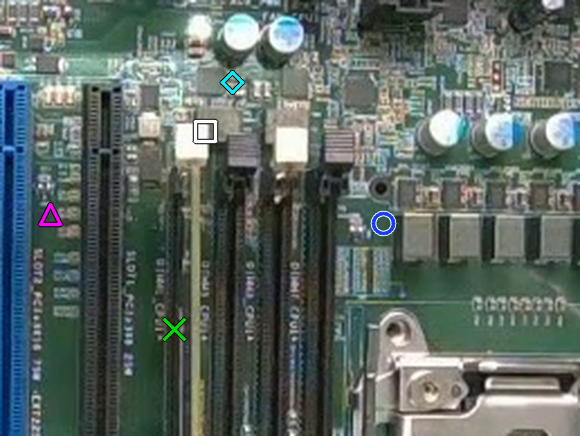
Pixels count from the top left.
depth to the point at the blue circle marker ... 21 cm
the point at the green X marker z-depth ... 20 cm
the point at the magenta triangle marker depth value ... 19 cm
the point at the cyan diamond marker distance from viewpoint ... 20 cm
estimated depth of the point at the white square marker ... 18 cm
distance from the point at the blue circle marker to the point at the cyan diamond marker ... 5 cm
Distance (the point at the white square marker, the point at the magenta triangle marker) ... 4 cm
